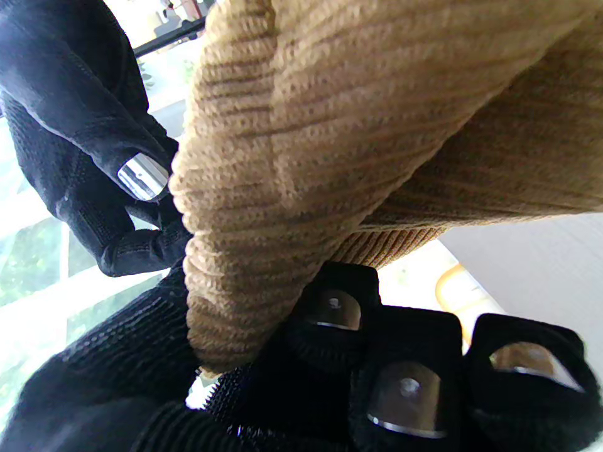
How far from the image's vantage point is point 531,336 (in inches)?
3.22

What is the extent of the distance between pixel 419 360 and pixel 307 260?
3.8 cm

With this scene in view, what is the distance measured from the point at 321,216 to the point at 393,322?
3.5 centimetres

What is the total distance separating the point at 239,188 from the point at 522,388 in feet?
0.265

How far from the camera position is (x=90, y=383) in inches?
3.16

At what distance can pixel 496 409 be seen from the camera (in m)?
0.071

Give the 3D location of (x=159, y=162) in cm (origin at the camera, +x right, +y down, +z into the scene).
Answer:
(-5.9, -2.6, 14.7)

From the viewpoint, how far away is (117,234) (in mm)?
166

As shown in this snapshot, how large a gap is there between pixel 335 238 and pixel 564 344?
63 millimetres

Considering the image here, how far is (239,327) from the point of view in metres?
0.095

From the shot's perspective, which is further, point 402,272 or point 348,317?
point 402,272

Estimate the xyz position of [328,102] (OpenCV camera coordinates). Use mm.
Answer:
(6, -28, 79)

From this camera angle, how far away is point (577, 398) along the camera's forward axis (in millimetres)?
70

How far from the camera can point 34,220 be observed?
0.692 m

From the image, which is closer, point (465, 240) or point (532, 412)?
point (532, 412)

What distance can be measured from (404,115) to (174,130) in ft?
2.883

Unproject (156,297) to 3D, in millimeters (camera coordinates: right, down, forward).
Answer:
(-42, 21, 102)

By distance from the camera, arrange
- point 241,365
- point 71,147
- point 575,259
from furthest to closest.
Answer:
point 575,259 → point 71,147 → point 241,365

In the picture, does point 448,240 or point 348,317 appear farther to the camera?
point 448,240

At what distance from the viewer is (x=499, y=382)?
0.075m

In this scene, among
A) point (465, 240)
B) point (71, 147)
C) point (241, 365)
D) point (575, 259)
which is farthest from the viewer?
point (465, 240)

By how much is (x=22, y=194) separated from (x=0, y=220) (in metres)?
0.067

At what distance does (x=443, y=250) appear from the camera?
542 mm
